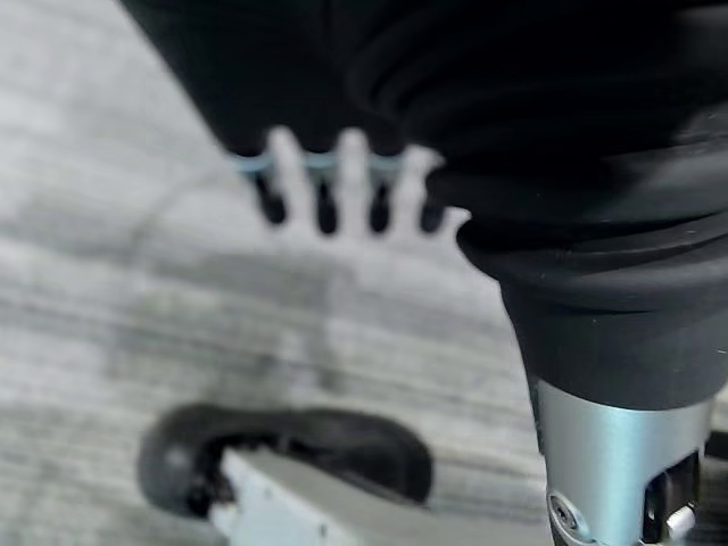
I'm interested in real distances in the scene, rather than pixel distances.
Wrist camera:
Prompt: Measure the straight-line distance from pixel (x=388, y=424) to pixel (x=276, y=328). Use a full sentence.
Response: The estimated distance from pixel (x=276, y=328) to pixel (x=388, y=424) is 124 mm.

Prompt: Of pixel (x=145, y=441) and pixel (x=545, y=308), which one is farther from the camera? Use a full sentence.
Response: Looking at pixel (x=545, y=308) and pixel (x=145, y=441), the one further back is pixel (x=145, y=441).

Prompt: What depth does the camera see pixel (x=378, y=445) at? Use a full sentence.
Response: The photo places pixel (x=378, y=445) at a depth of 278 mm.

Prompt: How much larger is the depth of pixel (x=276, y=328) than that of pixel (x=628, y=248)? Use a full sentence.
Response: Pixel (x=276, y=328) is more remote from the camera than pixel (x=628, y=248) by 230 mm.

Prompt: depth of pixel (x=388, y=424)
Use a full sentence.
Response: The camera is separated from pixel (x=388, y=424) by 301 mm.

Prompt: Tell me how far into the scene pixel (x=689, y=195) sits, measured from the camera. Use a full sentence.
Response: Pixel (x=689, y=195) is at a depth of 56 mm.

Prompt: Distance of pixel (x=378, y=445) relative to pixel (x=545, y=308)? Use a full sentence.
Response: The actual distance between pixel (x=545, y=308) and pixel (x=378, y=445) is close to 230 mm.

